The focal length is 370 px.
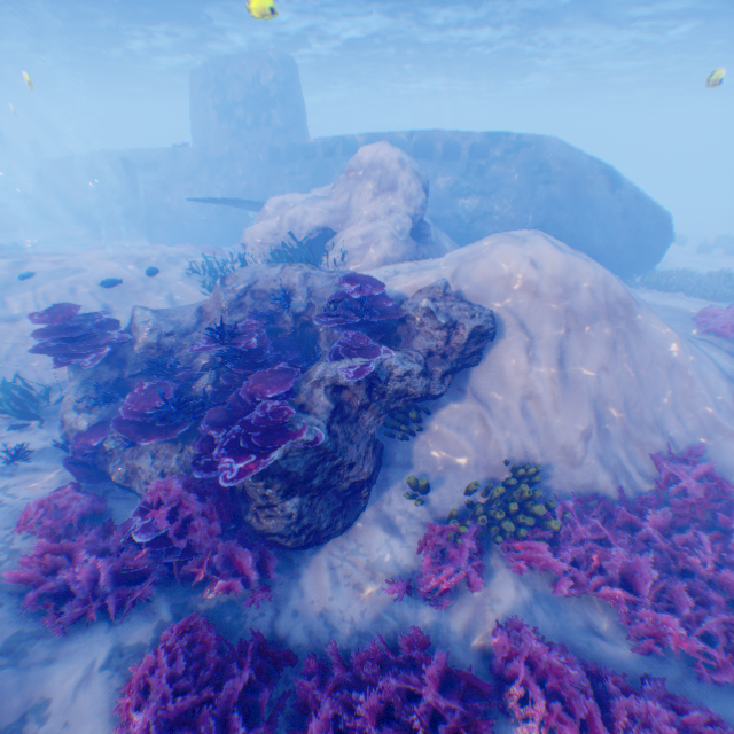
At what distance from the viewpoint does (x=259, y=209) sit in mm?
20281

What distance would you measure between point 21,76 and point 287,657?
60081 mm

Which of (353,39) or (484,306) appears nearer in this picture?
(484,306)

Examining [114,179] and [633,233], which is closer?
[633,233]

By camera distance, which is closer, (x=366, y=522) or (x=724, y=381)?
(x=366, y=522)

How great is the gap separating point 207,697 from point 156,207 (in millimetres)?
28021

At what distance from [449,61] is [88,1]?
83.3 ft

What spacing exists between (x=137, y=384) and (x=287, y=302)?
153 inches

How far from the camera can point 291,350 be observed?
7758 millimetres

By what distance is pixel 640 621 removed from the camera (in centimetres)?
496

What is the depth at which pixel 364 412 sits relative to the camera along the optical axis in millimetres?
6250

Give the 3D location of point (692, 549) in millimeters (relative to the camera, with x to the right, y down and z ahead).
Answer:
(5170, 2909, 5836)

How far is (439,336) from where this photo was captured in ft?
22.2

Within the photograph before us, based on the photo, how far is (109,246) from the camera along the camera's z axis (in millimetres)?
25906

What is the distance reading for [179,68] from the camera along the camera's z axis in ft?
113

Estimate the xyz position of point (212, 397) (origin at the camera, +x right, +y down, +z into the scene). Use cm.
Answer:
(-281, 55, 668)

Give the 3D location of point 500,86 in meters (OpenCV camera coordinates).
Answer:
(15.14, -31.78, 41.59)

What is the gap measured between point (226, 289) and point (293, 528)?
5730mm

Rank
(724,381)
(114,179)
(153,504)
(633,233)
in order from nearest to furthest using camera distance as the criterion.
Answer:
(153,504), (724,381), (633,233), (114,179)

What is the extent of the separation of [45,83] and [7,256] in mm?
47604

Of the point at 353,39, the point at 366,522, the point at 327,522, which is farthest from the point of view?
the point at 353,39

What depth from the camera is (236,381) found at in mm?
6930

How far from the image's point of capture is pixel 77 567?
471 centimetres
